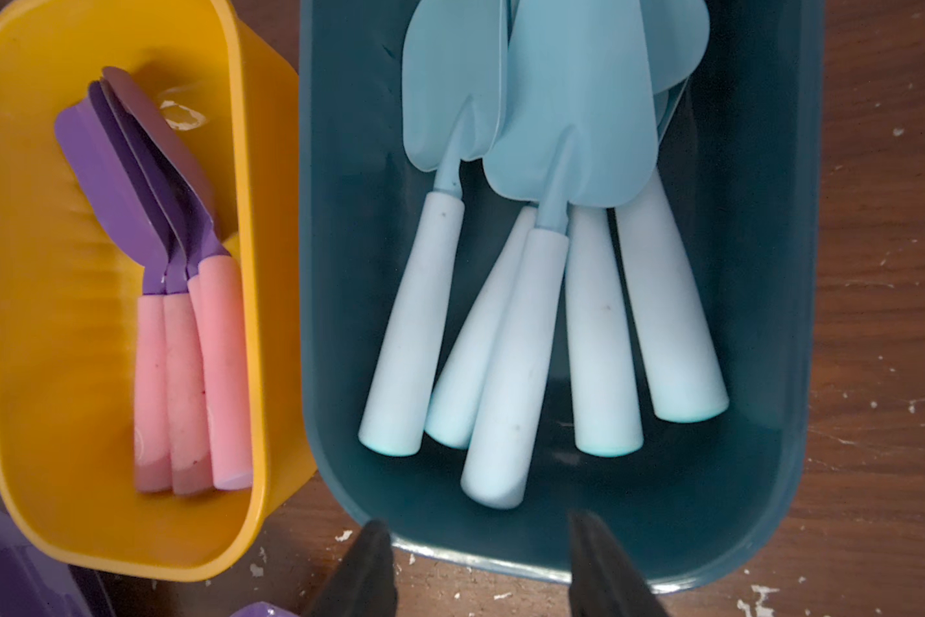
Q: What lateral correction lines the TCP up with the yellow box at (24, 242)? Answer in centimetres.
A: left 24.3 cm
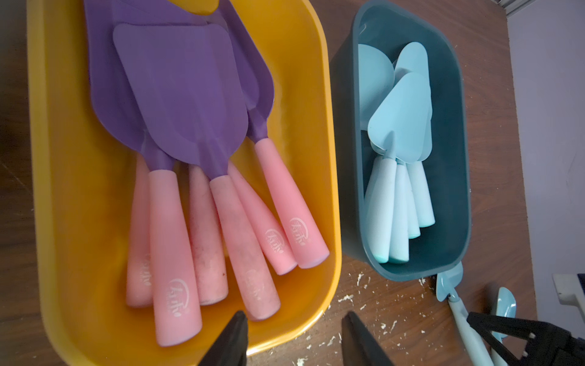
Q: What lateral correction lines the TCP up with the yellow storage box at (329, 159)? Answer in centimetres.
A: right 2.9 cm
